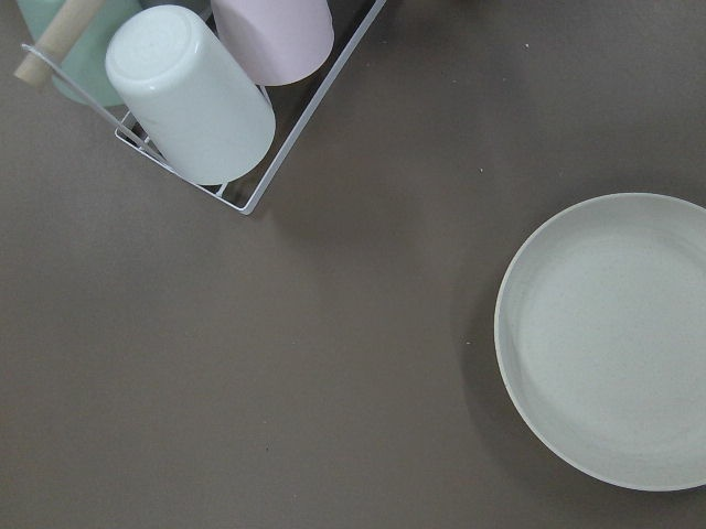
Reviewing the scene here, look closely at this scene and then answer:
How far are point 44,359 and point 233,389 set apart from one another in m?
0.157

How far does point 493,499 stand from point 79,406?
31.8 centimetres

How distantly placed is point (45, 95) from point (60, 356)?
0.744 ft

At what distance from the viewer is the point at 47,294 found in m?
0.415

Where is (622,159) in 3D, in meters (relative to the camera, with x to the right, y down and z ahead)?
(0.205, -0.083, 0.390)

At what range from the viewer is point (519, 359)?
367mm

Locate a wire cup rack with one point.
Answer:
(249,205)

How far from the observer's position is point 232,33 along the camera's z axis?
0.303m

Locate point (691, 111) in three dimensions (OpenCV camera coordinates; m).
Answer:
(0.258, -0.119, 0.390)

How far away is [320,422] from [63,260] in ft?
0.812

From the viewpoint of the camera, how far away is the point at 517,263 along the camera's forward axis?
14.29 inches

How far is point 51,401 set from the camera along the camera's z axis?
40.1 cm

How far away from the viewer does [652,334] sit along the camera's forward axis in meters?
0.365

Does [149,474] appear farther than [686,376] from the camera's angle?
Yes

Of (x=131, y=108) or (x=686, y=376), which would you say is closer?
(x=131, y=108)

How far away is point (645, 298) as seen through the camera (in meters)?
0.369

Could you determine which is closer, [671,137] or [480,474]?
[480,474]

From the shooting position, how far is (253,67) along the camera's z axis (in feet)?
1.047
